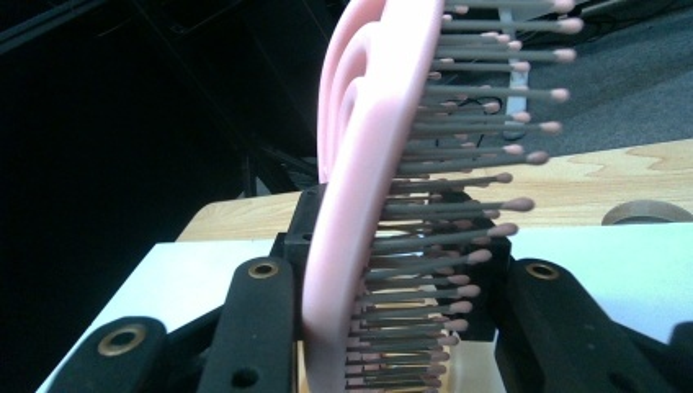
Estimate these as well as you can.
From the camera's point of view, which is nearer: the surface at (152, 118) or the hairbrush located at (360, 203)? the hairbrush located at (360, 203)
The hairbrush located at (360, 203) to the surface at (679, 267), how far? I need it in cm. 23.0 cm
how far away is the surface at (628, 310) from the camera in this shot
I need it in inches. 7.5 in
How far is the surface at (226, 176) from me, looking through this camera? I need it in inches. 57.2 in
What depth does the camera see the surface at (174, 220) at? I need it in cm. 124.4 cm
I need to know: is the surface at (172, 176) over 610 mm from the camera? yes
